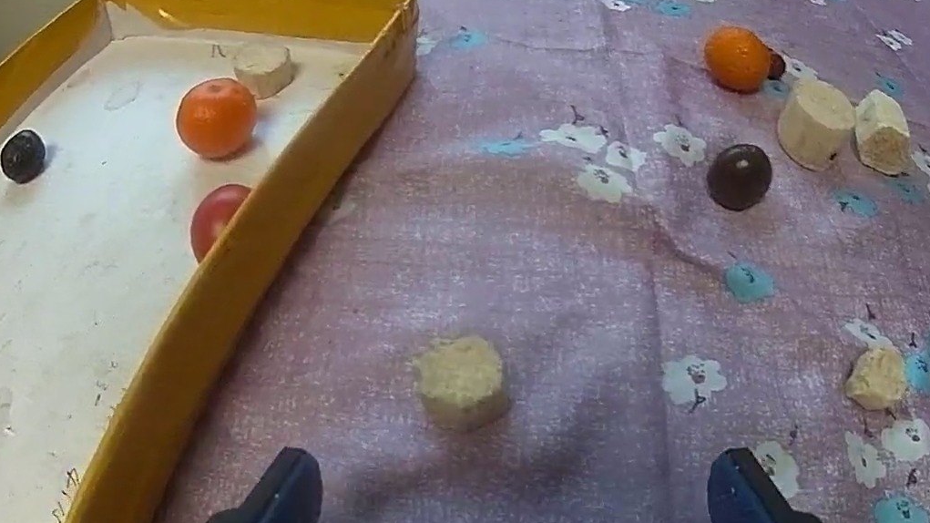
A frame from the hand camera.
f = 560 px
Q: If the image were rotated 90 degrees clockwise, would the dark round fruit at (740, 173) be above or below the pale round slice at (457, 374)?
A: below
Q: Splitting the picture with one vertical line so the dark round fruit at (740, 173) and the orange at (214, 111) land on different sides, which side gets the dark round fruit at (740, 173): right or left?
A: right
Q: If a laser pointer held at the orange at (214, 111) put its dot on the pale round slice at (457, 374), in which direction across the image was it shining, right or left?
A: right
